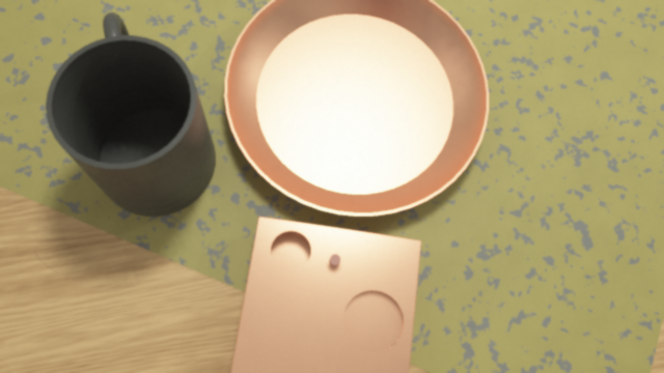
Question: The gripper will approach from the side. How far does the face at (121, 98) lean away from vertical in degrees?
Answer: 0

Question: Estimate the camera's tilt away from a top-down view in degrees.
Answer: 18

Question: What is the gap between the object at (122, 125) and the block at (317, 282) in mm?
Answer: 45

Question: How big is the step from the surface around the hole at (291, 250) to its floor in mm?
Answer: 13

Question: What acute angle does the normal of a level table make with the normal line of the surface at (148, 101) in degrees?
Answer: 90

